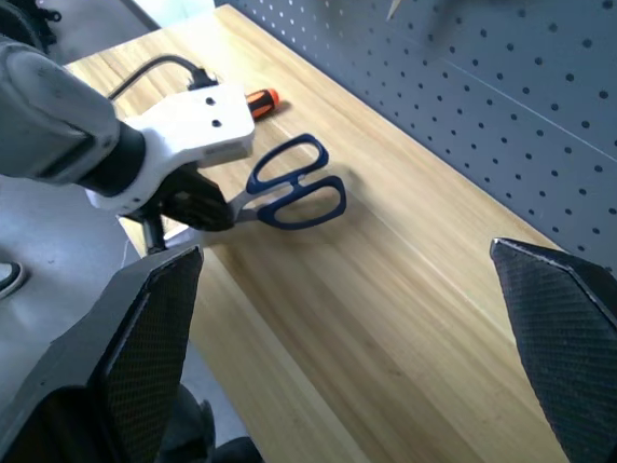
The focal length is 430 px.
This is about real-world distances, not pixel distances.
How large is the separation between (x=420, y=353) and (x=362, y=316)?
0.169 ft

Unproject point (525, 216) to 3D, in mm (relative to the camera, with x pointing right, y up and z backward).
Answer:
(199, 14, -384)

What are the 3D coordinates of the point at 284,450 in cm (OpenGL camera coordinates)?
(-1.7, -15.0, -29.1)

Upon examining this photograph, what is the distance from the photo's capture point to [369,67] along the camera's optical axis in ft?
1.521

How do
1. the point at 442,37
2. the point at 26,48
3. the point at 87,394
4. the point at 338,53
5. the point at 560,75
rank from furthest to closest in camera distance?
the point at 338,53 → the point at 442,37 → the point at 560,75 → the point at 26,48 → the point at 87,394

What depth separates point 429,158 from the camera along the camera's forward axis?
43.4 cm

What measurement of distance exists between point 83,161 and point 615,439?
0.266 m

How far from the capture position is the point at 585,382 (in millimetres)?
71

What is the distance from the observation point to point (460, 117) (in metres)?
0.391

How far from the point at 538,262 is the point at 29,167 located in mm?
251

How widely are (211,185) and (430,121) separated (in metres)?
0.230

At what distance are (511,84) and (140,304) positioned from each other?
342 mm

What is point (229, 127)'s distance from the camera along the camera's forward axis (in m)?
0.290

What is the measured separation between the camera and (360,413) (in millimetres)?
300

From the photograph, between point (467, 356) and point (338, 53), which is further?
point (338, 53)

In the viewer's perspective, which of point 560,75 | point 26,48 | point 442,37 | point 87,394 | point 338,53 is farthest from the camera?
point 338,53

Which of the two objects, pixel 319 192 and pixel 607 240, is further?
pixel 319 192

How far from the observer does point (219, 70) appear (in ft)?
1.780

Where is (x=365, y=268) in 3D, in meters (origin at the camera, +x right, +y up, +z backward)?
(0.049, -0.031, -0.366)

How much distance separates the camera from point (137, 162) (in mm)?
277

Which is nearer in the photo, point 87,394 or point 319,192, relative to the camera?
point 87,394

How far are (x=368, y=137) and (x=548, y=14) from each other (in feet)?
0.691

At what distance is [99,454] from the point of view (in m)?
0.064
